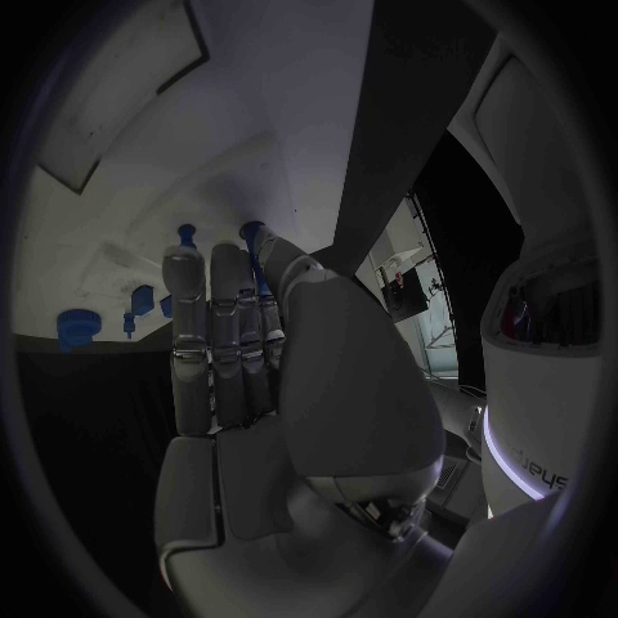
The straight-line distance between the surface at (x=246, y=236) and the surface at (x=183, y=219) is 2 in.
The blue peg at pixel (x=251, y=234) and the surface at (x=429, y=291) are 147 in apart.
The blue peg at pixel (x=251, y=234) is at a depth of 5 in.
